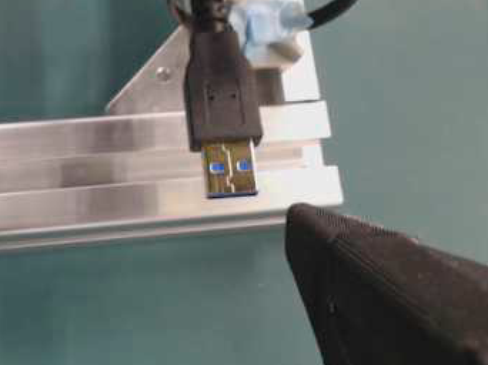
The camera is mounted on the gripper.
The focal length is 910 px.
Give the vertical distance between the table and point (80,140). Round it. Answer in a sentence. It's 3 centimeters up.
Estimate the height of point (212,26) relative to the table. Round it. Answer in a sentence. It's 6 centimeters up.
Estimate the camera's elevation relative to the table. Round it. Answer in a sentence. The camera is at 25 centimeters.
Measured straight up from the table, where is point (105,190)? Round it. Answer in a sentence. Its height is 3 centimeters.
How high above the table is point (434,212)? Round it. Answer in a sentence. It's 0 centimeters up.
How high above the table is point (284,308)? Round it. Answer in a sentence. Its height is 0 centimeters.
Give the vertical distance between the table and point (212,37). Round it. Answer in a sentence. Its height is 6 centimeters.
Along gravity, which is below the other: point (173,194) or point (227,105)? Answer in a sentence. It's point (173,194).
